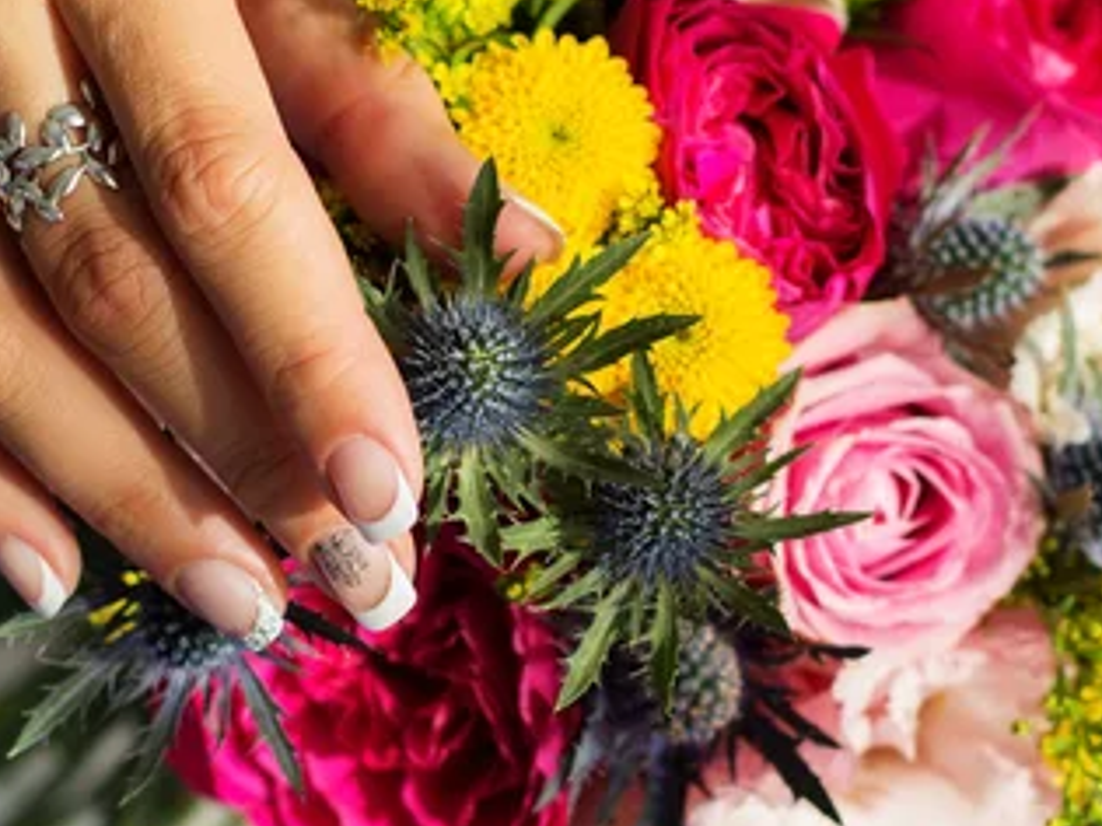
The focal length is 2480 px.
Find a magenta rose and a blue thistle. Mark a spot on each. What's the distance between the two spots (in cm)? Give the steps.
Magenta rose: pixel (764, 127), depth ~ 30.5 cm
Blue thistle: pixel (502, 365), depth ~ 28.4 cm
Gap across the image ~ 4.4 cm
Depth gap = 30.5 - 28.4 = 2.1 cm
Total distance = sqrt(gap across the image**2 + depth gap**2) = sqrt(4.4**2 + 2.1**2) = 4.9 cm
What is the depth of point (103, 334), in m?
0.30
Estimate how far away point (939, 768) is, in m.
0.32
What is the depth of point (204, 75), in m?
0.29
